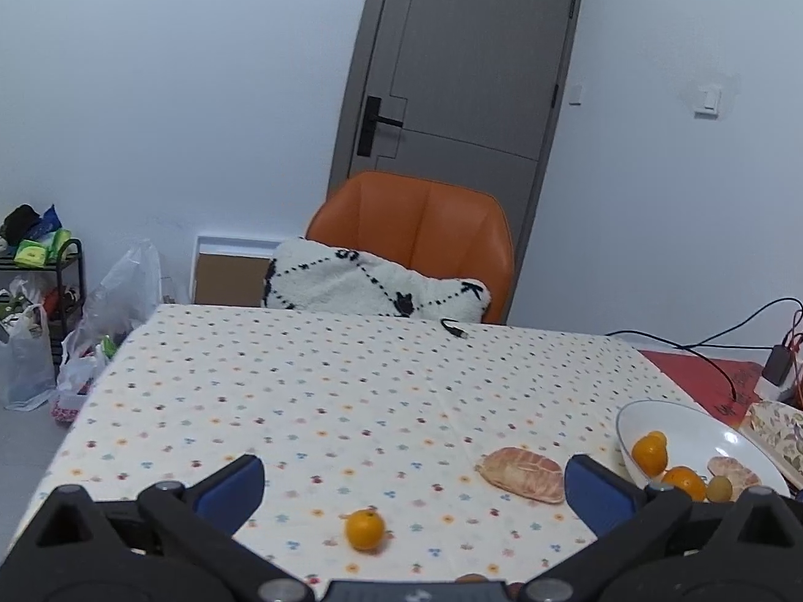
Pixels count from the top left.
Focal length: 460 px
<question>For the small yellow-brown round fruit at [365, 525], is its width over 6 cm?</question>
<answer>Nope.</answer>
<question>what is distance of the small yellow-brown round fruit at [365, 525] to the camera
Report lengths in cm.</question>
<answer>25.9 cm.</answer>
